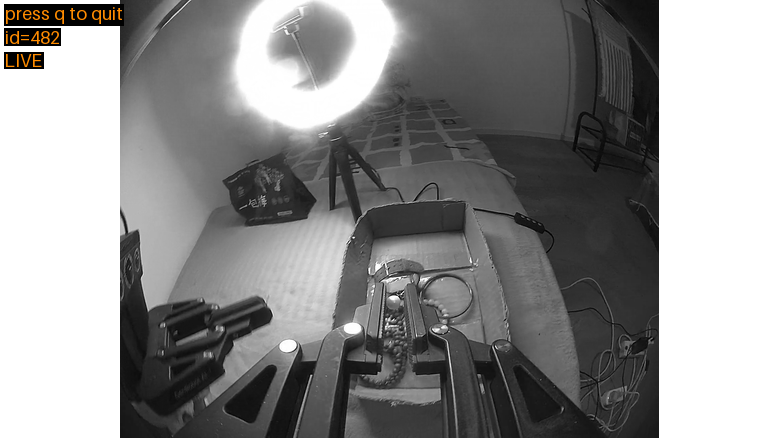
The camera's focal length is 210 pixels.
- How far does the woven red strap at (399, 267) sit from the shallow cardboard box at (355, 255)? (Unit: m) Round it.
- Roughly 0.08 m in a straight line.
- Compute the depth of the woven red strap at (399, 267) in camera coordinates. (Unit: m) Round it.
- 0.24 m, roughly.
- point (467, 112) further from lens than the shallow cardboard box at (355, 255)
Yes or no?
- yes
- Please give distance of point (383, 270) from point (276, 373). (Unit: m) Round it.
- Straight line: 0.20 m.
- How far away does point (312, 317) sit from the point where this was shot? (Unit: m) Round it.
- I'd estimate 0.28 m.
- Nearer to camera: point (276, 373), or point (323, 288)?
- Point (276, 373) is nearer the lens.
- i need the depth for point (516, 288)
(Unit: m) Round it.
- Somewhere near 0.25 m.
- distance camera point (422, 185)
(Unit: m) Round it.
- Around 0.46 m.
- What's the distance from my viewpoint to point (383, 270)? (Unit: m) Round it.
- Roughly 0.25 m.
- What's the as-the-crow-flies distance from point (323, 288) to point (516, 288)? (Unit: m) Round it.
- The distance is about 0.30 m.
